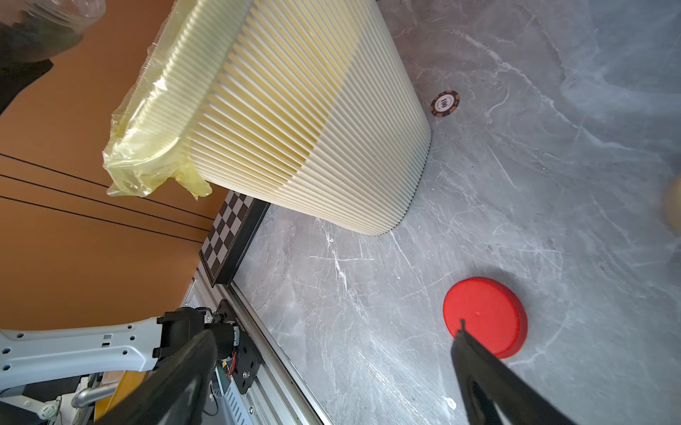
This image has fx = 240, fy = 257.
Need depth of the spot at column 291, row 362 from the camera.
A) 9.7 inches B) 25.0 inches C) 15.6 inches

C

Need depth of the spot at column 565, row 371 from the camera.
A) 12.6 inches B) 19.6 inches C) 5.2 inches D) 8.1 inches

D

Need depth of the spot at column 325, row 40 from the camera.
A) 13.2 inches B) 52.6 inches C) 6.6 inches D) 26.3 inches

C

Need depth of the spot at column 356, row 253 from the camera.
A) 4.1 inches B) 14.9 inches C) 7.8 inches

B

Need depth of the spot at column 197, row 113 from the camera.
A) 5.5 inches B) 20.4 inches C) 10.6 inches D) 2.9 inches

A

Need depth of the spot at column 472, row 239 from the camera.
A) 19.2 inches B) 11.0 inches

B

